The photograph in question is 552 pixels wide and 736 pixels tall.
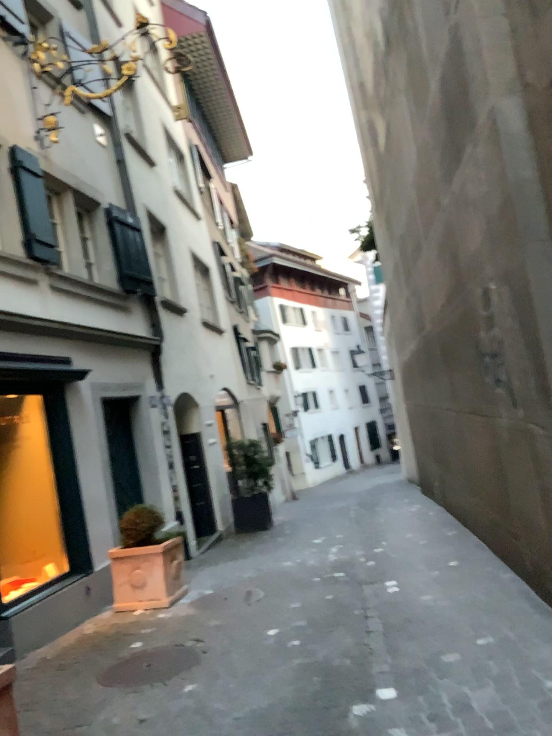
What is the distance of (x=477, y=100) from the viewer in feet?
11.1

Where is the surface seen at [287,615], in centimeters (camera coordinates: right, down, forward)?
(10, 192, 464)

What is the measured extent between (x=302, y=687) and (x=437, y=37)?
13.8ft

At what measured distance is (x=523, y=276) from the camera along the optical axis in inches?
123

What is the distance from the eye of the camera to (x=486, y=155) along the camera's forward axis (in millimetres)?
3369

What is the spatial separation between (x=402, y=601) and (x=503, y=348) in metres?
2.04

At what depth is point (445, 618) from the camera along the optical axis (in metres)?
3.99

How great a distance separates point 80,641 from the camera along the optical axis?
488 cm

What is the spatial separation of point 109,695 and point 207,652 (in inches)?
28.5

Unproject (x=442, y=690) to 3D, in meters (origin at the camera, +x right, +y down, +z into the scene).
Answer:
(0.81, 1.59, 2.98)

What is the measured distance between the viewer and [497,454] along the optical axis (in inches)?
178

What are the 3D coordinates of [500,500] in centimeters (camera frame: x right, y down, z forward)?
(168, 104, 458)

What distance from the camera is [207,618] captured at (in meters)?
4.95

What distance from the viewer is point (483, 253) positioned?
12.5ft

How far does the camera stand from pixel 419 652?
3500mm
